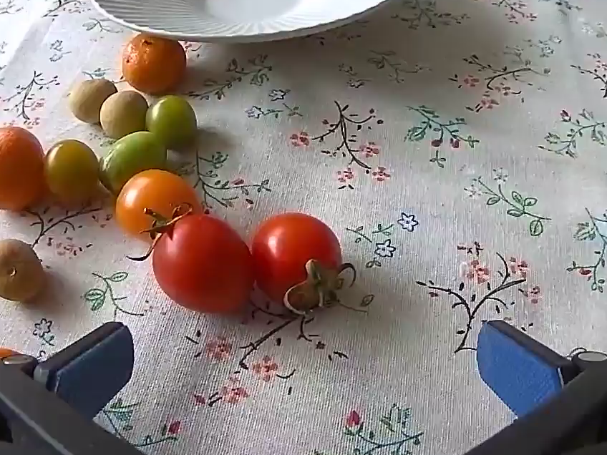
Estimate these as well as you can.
how far away is the floral cloth seen at column 545, row 150 from the camera in this shot
Round it. Answer: 0.27 m
Looking at this photo, what's the depth of the red tomato seen at column 203, row 266? Round it. Answer: 0.19 m
Would the red tomato seen at column 203, row 266 go between two walls 0.08 m apart? Answer: Yes
